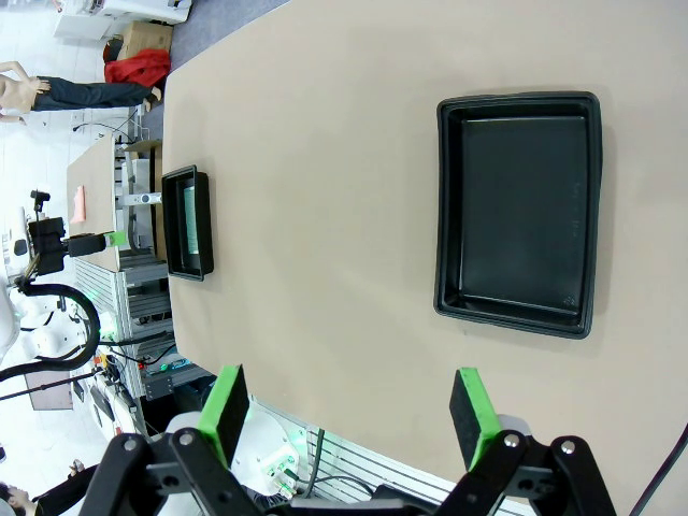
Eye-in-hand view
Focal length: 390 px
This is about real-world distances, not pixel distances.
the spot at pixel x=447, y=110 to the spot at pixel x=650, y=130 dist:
18 cm
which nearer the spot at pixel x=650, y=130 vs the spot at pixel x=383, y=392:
the spot at pixel x=650, y=130
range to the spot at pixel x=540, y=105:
26 cm
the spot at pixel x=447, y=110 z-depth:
30 cm
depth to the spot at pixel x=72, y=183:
188 cm
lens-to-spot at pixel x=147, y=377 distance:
167 cm
